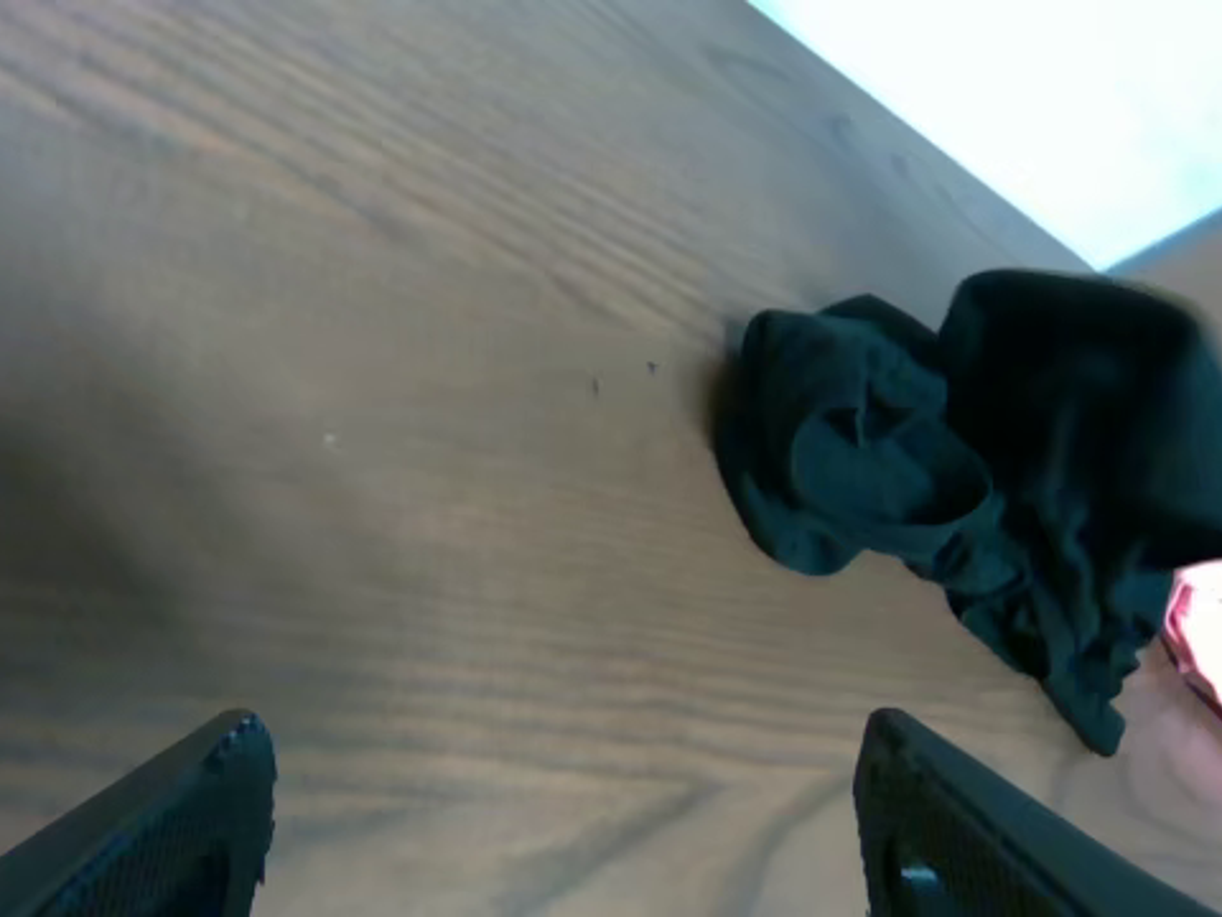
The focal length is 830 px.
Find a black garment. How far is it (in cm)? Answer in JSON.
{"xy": [1011, 449], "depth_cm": 38.7}
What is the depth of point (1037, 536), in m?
0.392
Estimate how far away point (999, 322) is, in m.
0.380
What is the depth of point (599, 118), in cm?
40.2
